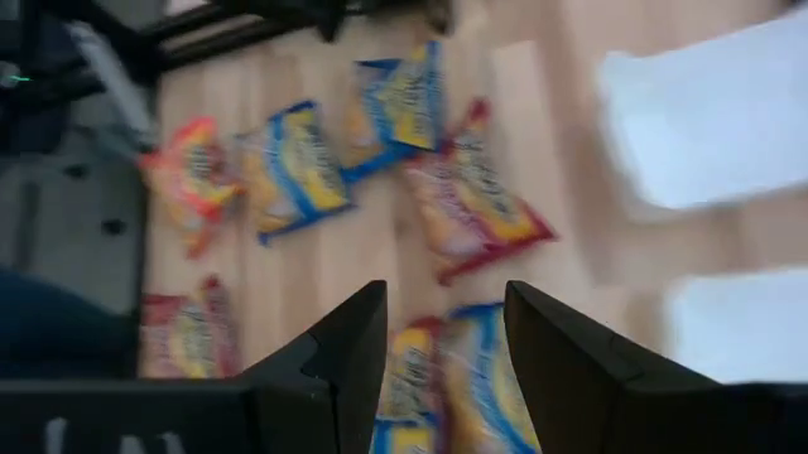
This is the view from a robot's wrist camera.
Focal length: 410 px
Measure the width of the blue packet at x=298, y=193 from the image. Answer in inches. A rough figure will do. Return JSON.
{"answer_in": 4}
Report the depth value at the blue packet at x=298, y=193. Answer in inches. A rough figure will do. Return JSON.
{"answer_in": 17}
